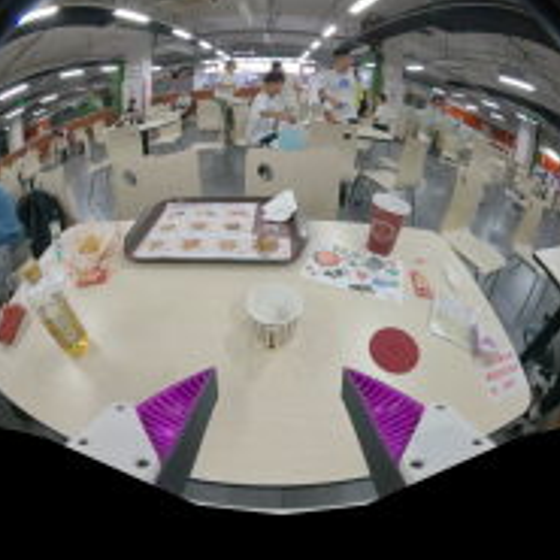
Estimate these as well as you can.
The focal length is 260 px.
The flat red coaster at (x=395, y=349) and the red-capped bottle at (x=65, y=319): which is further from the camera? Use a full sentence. When the flat red coaster at (x=395, y=349) and the red-capped bottle at (x=65, y=319) are compared by camera distance, the farther is the flat red coaster.
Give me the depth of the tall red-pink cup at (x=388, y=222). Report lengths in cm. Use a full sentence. The distance between the lens and the tall red-pink cup at (x=388, y=222) is 51.9 centimeters.
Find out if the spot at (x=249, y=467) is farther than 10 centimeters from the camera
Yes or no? Yes.
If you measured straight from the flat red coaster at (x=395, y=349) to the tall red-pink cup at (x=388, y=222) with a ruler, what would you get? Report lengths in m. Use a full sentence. The distance from the flat red coaster at (x=395, y=349) to the tall red-pink cup at (x=388, y=222) is 0.273 meters.
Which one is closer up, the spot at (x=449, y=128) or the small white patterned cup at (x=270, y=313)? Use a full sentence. Between the spot at (x=449, y=128) and the small white patterned cup at (x=270, y=313), the one that comes first in depth is the small white patterned cup at (x=270, y=313).
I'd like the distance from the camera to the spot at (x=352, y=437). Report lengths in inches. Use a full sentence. The spot at (x=352, y=437) lies at roughly 11.1 inches from the camera.
